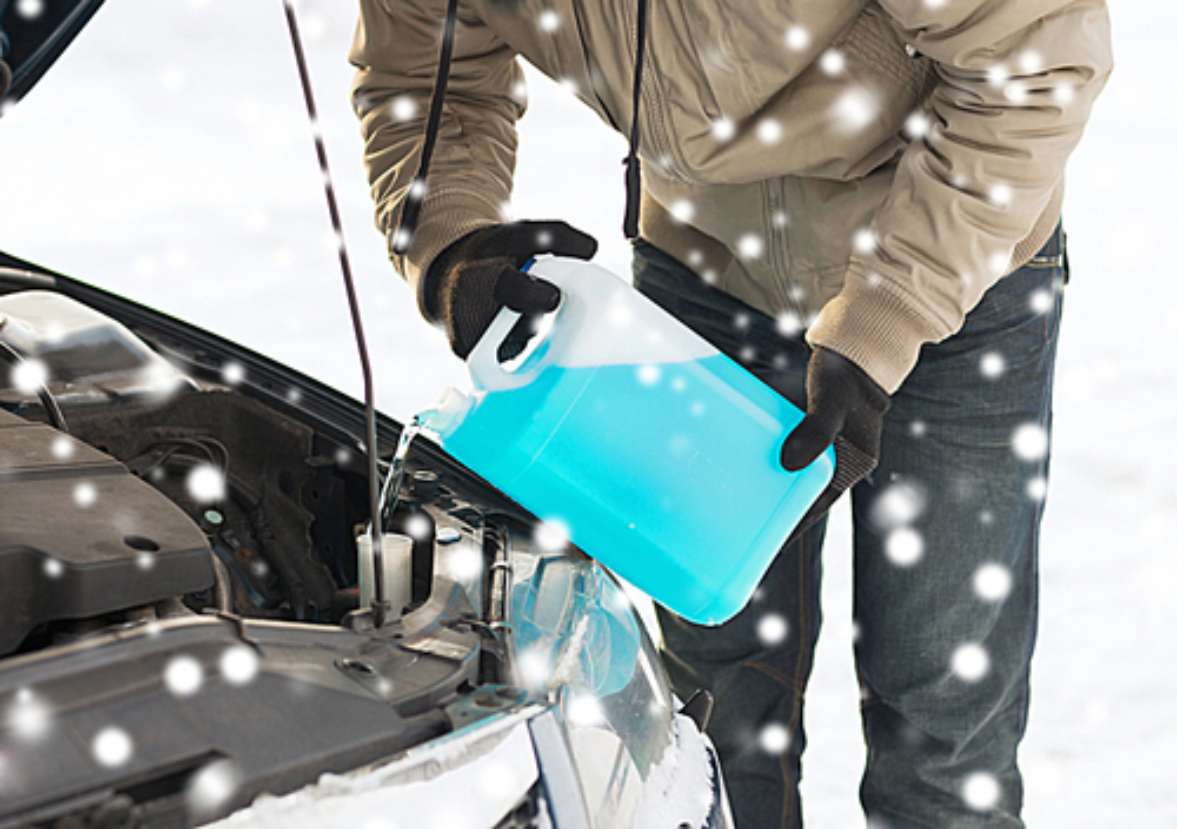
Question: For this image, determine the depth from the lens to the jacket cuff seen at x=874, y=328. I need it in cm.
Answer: 133.6 centimetres or so.

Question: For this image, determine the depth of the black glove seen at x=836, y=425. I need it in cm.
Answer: 131.7 centimetres or so.

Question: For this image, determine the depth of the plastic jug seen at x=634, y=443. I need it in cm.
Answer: 130.6 centimetres or so.

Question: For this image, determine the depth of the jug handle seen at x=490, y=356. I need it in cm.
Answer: 132.2 centimetres or so.

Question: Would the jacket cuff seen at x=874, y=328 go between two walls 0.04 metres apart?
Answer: no

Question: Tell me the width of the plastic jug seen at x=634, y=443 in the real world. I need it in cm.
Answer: I'd say 18.1 centimetres.

